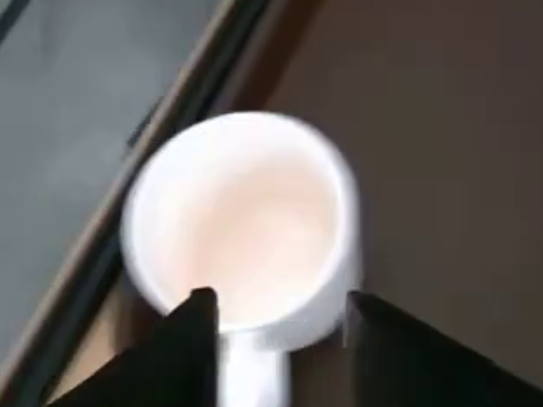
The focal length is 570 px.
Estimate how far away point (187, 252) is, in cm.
22.0
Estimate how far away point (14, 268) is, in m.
1.27
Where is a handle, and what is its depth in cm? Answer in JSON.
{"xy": [254, 390], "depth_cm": 20.7}
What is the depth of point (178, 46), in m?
1.37
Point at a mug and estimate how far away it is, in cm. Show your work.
Position in the image: (241, 224)
Edges: (183, 132), (313, 343)
Span in the image = sqrt((313 - 183)**2 + (343 - 132)**2) = 248 px
Actual span ~ 10.0 cm
Distance = focal length * actual span / span in the image = 570 * 10.0 / 248 = 23.0 cm
